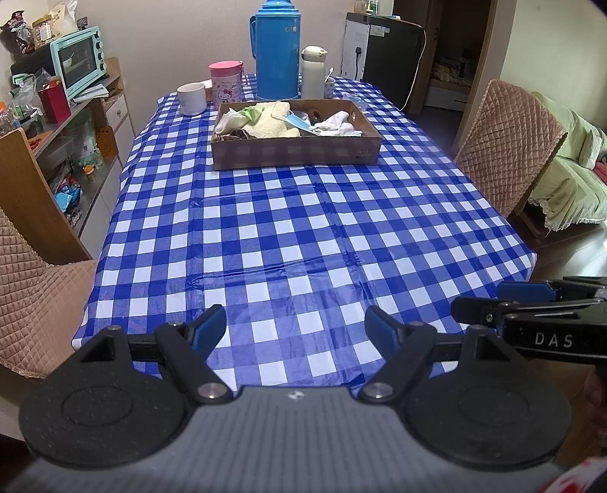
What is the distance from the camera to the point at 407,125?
2.425ft

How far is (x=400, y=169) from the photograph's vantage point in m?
0.57

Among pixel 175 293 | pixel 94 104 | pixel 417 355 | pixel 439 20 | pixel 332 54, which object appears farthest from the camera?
pixel 439 20

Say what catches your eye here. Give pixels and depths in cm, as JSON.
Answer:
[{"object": "white flask", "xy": [314, 72], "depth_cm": 68.3}, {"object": "shallow cardboard box", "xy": [296, 152], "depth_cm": 52.8}, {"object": "white mug", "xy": [192, 99], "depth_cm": 68.2}, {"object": "blue face mask", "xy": [300, 123], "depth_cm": 58.9}, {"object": "pink Hello Kitty jar", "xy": [226, 85], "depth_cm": 68.8}, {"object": "blue thermos", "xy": [275, 49], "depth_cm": 63.1}]

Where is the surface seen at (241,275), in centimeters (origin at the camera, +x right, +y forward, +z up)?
(-7.2, 37.4, -4.7)

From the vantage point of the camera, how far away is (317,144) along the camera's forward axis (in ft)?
1.71

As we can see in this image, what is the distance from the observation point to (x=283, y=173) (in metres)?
0.53

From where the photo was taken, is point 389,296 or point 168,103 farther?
point 168,103

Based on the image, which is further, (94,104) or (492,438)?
(94,104)

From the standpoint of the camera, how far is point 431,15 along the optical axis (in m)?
1.89

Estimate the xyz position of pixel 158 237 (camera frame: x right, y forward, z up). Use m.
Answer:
(-0.217, 0.412, 0.004)

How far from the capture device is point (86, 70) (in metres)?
0.88

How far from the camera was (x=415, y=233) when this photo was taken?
441 mm

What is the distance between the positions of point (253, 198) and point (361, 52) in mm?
1072

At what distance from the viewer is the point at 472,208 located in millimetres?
501

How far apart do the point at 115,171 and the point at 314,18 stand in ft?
4.17

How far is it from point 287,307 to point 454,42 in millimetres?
3960

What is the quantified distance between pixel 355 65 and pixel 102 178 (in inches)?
51.34
